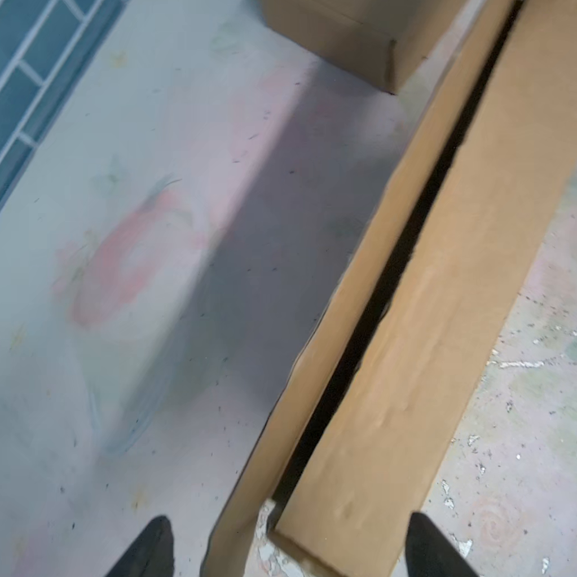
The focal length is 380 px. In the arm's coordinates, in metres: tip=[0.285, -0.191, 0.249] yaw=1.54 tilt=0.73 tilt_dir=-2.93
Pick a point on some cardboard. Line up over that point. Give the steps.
Cardboard: at (448, 324)
Spot straight below the gripper: (341, 444)
Error right in the image ≈ 0.059 m
Error up in the image ≈ 0.061 m
Image right, in the arm's axes = (cos(yaw), sin(yaw)) = (cos(1.54), sin(1.54)) = (0.031, 1.000)
Image up, in the arm's axes = (-sin(yaw), cos(yaw)) = (-1.000, 0.031)
Move = error right * image right + error up * image up = 0.059 * (0.031, 1.000) + 0.061 * (-1.000, 0.031) = (-0.059, 0.061) m
Target = tip + move = (0.285, -0.191) + (-0.059, 0.061) = (0.226, -0.130) m
Distance to move = sqrt((-0.059)^2 + 0.061^2) = 0.085 m
Lined up already (within 0.02 m)? 0.085 >= 0.02, so no
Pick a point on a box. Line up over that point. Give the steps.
Box: at (556, 46)
Spot straight below the gripper: (341, 444)
Error right in the image ≈ 0.119 m
Error up in the image ≈ 0.182 m
Image right, in the arm's axes = (cos(yaw), sin(yaw)) = (cos(1.54), sin(1.54)) = (0.031, 1.000)
Image up, in the arm's axes = (-sin(yaw), cos(yaw)) = (-1.000, 0.031)
Move = error right * image right + error up * image up = 0.119 * (0.031, 1.000) + 0.182 * (-1.000, 0.031) = (-0.178, 0.125) m
Target = tip + move = (0.285, -0.191) + (-0.178, 0.125) = (0.107, -0.066) m
Distance to move = sqrt((-0.178)^2 + 0.125^2) = 0.218 m
Lined up already (within 0.02 m)? 0.218 >= 0.02, so no
